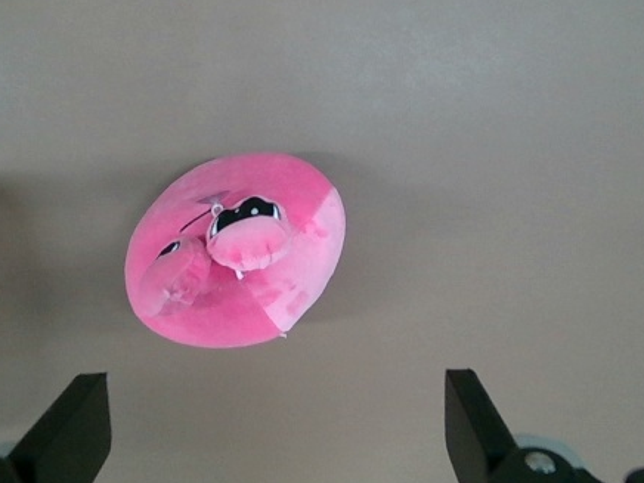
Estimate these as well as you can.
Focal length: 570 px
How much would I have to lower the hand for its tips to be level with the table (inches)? 15.2
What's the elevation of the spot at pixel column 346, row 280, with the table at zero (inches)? 0.0
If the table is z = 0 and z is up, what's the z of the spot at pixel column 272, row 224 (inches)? 7.1
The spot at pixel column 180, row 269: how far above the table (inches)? 7.2
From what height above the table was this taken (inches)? 21.3
